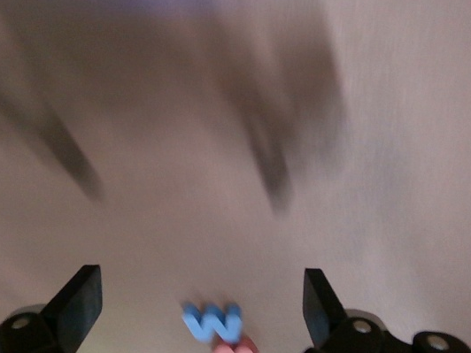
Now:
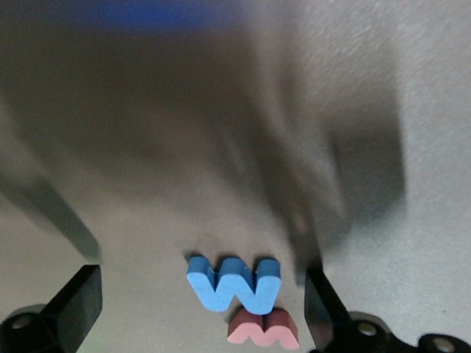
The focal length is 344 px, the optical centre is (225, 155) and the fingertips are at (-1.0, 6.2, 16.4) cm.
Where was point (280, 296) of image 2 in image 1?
[244, 327]
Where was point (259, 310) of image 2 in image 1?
[230, 338]
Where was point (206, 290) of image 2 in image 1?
[195, 325]
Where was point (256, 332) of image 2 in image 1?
out of view
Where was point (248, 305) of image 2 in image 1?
[223, 336]
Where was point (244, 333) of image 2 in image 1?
out of view
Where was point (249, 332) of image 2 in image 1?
out of view
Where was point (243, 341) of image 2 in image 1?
out of view
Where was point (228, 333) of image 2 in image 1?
out of view
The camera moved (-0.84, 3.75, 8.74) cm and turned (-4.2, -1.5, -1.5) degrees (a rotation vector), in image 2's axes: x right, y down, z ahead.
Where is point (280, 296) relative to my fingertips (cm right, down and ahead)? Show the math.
Match in image 1: (244, 327)
Lens distortion: small
Without the rotation = (244, 327) rotated by (4.2, 1.5, 1.5) degrees = (248, 297)
Parallax in x = 248 - 280 = -32 px
Pixels from centre = 248 - 225 = 23 px
Depth = (focal length * move right - pixels from centre * move ahead) / parallax = (344 * (-0.84) - 23 * 8.74) / (-32) = (-288.96 - 201.02) / (-32) = -489.98 / (-32) = 15.3 cm
Right of the camera = (x - centre x) * depth / focal length = (280 - 225) * 15.3 / 344 = 2.4 cm
Down from the camera = (y - centre y) * depth / focal length = (296 - 155) * 15.3 / 344 = 6.3 cm
From the fingertips = (right, down, depth) - fingertips = (2.4, 6.3, 15.3) - (-1.0, 6.2, 16.4) = (3.4, 0.1, -1.1) cm
Between the fingers? maybe
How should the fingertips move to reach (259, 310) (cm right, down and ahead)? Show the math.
Match in image 1: (230, 338)
Lens distortion: small
Without the rotation = (230, 338) rotated by (4.2, 1.5, 1.5) degrees = (234, 307)
Parallax in x = 234 - 259 = -25 px
Pixels from centre = 234 - 225 = 9 px
Depth = (focal length * move right - pixels from centre * move ahead) / parallax = (344 * (-0.84) - 9 * 8.74) / (-25) = (-288.96 - 78.66) / (-25) = -367.62 / (-25) = 14.7 cm
Right of the camera = (x - centre x) * depth / focal length = (259 - 225) * 14.7 / 344 = 1.5 cm
Down from the camera = (y - centre y) * depth / focal length = (310 - 155) * 14.7 / 344 = 6.6 cm
From the fingertips = (right, down, depth) - fingertips = (1.5, 6.6, 14.7) - (-1.0, 6.2, 16.4) = (2.5, 0.4, -1.7) cm
Between the fingers? maybe
